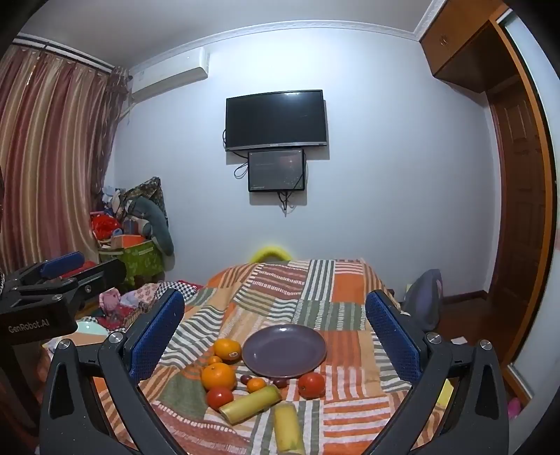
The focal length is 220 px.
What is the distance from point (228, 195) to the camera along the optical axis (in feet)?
5.25

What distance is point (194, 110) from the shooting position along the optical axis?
5.041 feet

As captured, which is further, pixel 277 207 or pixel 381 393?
pixel 277 207

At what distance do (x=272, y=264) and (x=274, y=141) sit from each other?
0.93 metres

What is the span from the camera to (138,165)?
5.578 ft

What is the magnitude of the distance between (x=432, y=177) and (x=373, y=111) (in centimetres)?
68.0

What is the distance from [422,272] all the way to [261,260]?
4.298ft

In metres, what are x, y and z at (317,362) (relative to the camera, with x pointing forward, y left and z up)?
(0.387, -0.093, -0.272)

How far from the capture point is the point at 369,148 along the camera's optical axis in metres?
1.36

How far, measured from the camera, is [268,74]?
54.66 inches

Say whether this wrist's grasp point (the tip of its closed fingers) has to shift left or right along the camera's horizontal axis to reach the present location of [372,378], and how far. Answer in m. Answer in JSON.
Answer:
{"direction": "right", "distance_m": 0.194}

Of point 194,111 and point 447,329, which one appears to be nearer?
point 447,329

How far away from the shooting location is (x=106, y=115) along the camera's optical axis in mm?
1428

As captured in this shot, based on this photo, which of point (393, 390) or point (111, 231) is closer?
point (393, 390)

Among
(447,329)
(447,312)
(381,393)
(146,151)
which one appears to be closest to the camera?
(381,393)

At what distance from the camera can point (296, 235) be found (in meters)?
1.56

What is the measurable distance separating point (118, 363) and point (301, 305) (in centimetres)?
65.3

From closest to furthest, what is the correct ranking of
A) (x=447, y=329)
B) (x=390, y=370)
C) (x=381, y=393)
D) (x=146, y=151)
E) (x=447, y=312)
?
(x=381, y=393)
(x=390, y=370)
(x=447, y=329)
(x=447, y=312)
(x=146, y=151)

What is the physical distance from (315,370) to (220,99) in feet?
6.02

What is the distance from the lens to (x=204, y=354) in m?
0.44

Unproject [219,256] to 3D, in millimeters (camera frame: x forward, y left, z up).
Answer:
(1691, 428, -197)

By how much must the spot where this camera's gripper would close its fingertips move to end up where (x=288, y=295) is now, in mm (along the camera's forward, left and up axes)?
(585, -50, -178)

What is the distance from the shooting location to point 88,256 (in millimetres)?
1285

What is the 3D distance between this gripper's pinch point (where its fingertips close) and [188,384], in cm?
36.4

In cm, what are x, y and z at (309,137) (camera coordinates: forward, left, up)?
(136.9, -25.0, 64.6)

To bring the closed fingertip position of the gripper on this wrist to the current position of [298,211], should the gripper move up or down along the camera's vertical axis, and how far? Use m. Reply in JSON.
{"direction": "up", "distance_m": 0.185}

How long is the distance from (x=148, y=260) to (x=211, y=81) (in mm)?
1596
